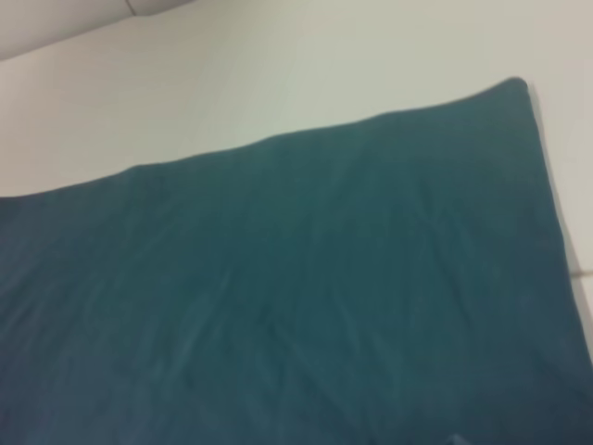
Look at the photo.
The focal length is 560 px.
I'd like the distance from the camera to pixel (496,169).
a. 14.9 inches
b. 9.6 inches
a. 14.9 inches
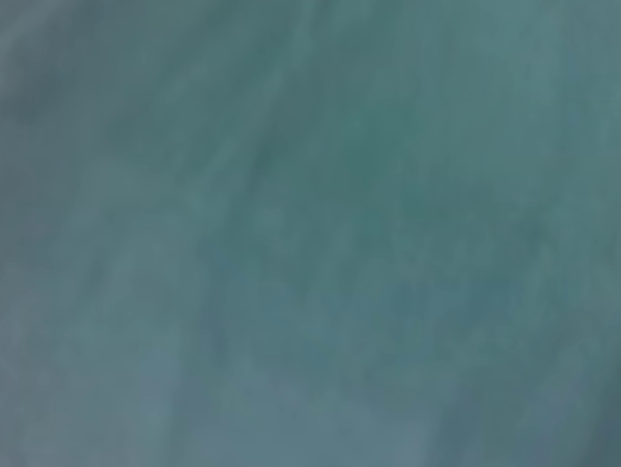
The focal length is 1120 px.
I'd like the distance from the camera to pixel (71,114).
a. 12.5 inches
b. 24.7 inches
a. 12.5 inches
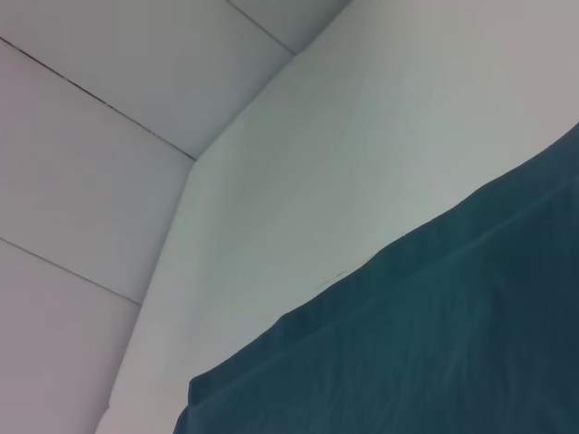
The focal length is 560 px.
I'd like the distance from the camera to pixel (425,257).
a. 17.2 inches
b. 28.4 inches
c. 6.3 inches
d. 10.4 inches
a. 17.2 inches
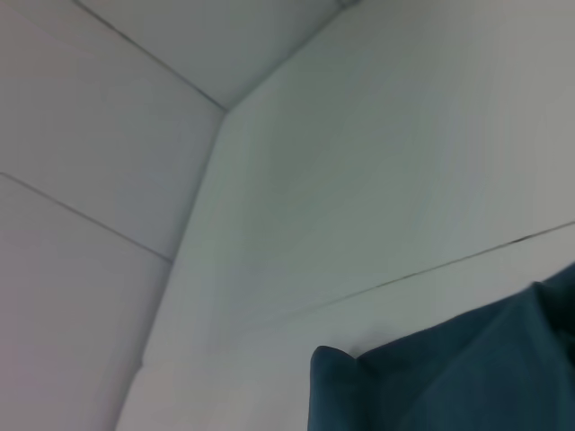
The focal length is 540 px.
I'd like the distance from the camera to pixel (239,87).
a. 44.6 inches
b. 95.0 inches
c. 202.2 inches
a. 44.6 inches
